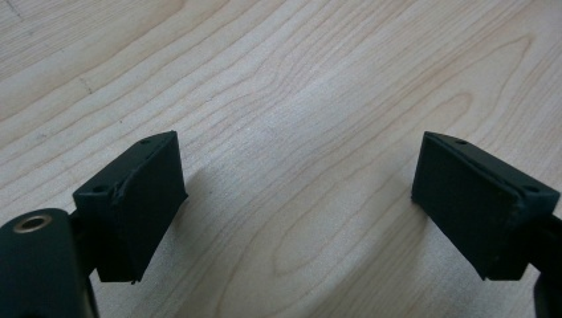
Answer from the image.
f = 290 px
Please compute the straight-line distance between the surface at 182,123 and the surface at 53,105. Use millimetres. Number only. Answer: 54
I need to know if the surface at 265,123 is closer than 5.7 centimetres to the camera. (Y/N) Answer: N
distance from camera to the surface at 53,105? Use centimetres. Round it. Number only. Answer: 12
